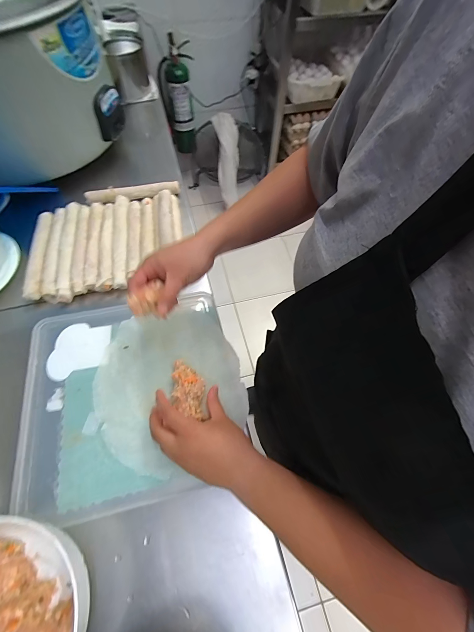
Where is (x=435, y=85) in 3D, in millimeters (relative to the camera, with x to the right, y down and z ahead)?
(120, -140, 168)

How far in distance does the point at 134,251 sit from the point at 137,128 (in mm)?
508

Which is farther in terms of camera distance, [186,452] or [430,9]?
[186,452]

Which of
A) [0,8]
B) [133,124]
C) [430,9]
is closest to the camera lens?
[430,9]

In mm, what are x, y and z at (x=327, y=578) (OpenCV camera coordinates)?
(78, 226, 239)

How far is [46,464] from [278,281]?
1283mm

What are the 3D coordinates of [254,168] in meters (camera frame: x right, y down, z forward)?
(0.117, -0.963, 1.805)

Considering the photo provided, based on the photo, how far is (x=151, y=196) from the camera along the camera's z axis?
61.1cm

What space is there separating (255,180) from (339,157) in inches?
70.58

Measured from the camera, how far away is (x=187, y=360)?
43.5cm

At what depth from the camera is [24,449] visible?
1.244 feet

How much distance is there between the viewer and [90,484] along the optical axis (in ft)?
1.165

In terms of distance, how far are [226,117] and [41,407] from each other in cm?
185.2

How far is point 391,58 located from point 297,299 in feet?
0.635

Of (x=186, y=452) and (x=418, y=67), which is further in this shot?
(x=186, y=452)

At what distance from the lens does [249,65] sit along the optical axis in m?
1.528

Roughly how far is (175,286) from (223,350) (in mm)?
132

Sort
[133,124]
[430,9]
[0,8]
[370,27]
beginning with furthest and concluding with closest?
[370,27], [133,124], [0,8], [430,9]

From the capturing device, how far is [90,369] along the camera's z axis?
0.429 m

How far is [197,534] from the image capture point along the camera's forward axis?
335 mm

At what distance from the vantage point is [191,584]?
0.312 m

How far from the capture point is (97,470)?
36.3 centimetres
